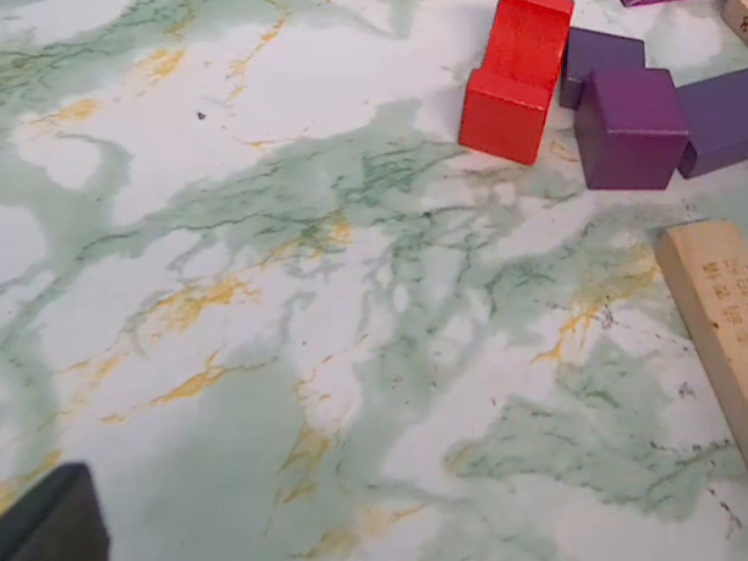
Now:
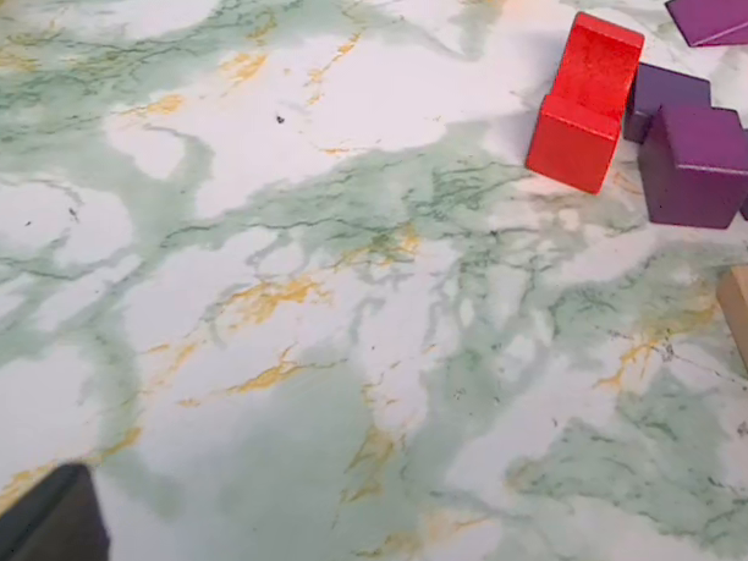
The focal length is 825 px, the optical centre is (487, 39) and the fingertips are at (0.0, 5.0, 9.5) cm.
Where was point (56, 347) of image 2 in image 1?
out of view
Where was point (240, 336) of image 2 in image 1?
[164, 345]
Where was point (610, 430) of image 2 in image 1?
[550, 404]
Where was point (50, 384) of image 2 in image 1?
out of view
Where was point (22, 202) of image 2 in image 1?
out of view
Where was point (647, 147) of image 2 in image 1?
[582, 113]
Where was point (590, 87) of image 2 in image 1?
[521, 56]
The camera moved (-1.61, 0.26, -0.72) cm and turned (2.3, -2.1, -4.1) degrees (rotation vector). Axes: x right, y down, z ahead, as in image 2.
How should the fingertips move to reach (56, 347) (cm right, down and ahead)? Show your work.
Same point in image 1: out of view, so can't triangulate
Depth by eye ≈ 22.3 cm
Right of the camera ≈ -11.7 cm
Down from the camera ≈ 7.9 cm
From the fingertips = (right, down, depth) - fingertips = (-11.7, 7.9, 22.3) - (0.0, 5.0, 9.5) = (-11.7, 2.9, 12.8) cm
Would closing now pinch that exact spot? no
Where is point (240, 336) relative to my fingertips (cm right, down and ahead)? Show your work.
Same point in image 1: (164, 345)
Lens distortion: small
With the camera's turn undone = (164, 345) rotated by (-2.3, 2.1, 4.1) degrees = (172, 356)
Disparity in x = 172 - 240 = -68 px
Pixels from centre = 172 - 487 = -315 px
Depth = (focal length · move right - pixels from centre · move ahead) / disparity = (825 · (-1.61) - (-315) · (-0.72)) / (-68) = (-1328.25 - 226.8) / (-68) = -1555.05 / (-68) = 22.9 cm
Right of the camera ≈ -6.9 cm
Down from the camera ≈ 7.8 cm
From the fingertips = (right, down, depth) - fingertips = (-6.9, 7.8, 22.9) - (0.0, 5.0, 9.5) = (-6.9, 2.8, 13.4) cm
Would closing now pinch that exact spot? no
